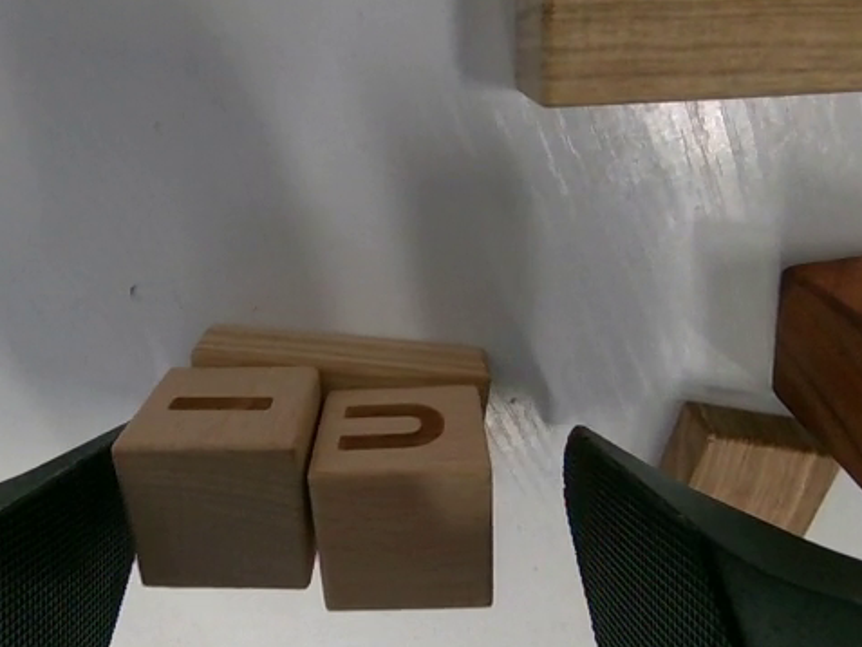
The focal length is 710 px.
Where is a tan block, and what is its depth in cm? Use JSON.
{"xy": [212, 456], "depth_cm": 11.3}
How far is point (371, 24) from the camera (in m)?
0.124
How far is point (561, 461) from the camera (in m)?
0.161
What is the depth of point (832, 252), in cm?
13.8
